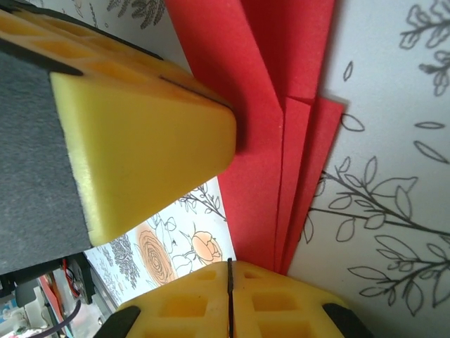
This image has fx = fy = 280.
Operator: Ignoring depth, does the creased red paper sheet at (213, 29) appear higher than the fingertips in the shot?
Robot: Yes.
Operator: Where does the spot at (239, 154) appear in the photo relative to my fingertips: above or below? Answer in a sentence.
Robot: In the photo, the spot at (239, 154) is above the fingertips.
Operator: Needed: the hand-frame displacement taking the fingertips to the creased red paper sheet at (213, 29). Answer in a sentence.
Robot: The creased red paper sheet at (213, 29) is 0.004 meters left, 0.074 meters up and 0.005 meters forward.
